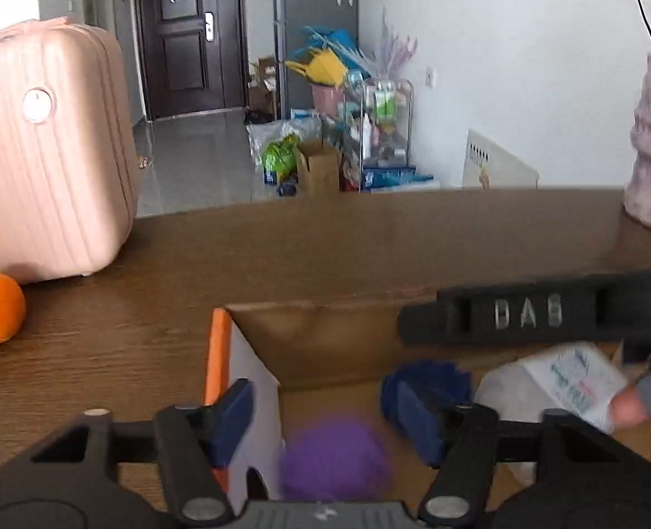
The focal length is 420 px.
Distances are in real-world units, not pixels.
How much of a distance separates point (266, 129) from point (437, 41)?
138.6cm

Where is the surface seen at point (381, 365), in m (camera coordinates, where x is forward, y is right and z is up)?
(0.254, 0.035, -0.063)

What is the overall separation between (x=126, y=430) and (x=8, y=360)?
0.927ft

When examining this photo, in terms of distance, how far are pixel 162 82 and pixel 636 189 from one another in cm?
460.6

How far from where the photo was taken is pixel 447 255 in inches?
15.29

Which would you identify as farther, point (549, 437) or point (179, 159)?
point (179, 159)

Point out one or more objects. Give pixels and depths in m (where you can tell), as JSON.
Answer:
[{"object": "white packet", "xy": [573, 378], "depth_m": 0.196}, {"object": "pink suitcase", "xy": [1, 152], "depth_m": 0.265}, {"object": "brown wooden table", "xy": [119, 314], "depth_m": 0.319}, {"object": "open cardboard box", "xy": [331, 328], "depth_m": 0.235}, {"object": "blue scalloped lid", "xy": [434, 386]}]

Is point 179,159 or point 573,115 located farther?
point 179,159

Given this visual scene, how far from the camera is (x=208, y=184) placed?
2.632 meters

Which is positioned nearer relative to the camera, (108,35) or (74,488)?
(74,488)

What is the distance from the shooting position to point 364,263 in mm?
377

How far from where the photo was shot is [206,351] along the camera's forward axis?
0.285m

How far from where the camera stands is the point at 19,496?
0.049 metres

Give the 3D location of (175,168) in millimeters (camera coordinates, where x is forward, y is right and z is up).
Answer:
(2921, -1116, 722)

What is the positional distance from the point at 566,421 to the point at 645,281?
0.138 feet

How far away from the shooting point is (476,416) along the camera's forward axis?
0.307ft

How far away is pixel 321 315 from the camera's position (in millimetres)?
229

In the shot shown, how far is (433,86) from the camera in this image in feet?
5.435
